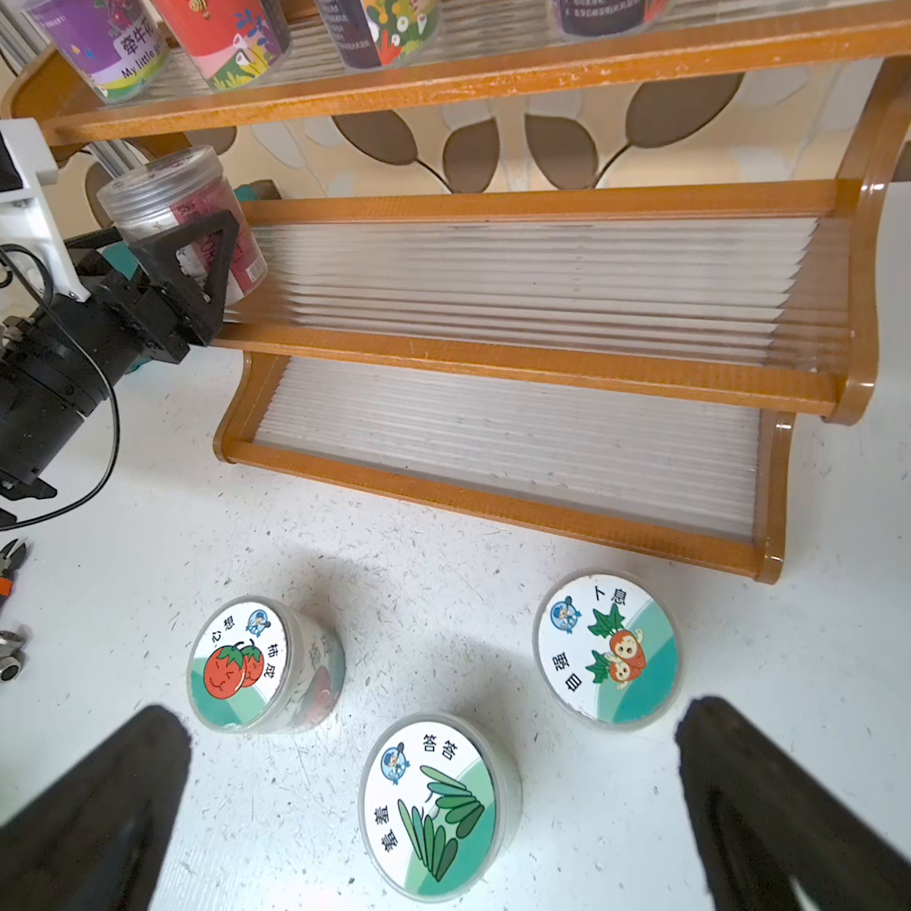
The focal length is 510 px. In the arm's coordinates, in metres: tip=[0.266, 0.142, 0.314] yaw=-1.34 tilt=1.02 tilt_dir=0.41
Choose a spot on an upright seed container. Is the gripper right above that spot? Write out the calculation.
Upright seed container: at (171, 200)
Going straight down, the gripper lands at: (552, 761)
Gap right in the image ≈ -0.193 m
Gap up in the image ≈ 0.299 m
Image right, in the arm's axes = (cos(yaw), sin(yaw)) = (cos(-1.34), sin(-1.34)) = (0.229, -0.973)
Image up, in the arm's axes = (-sin(yaw), cos(yaw)) = (0.973, 0.229)
Move = gap right · image right + gap up · image up = -0.193 · (0.229, -0.973) + 0.299 · (0.973, 0.229) = (0.247, 0.256) m
New position = tip + move = (0.266, 0.142) + (0.247, 0.256) = (0.513, 0.398) m
Distance to move = √(0.247² + 0.256²) = 0.356 m
Lined up (within 0.02 m)? 0.356 ≥ 0.02, so no
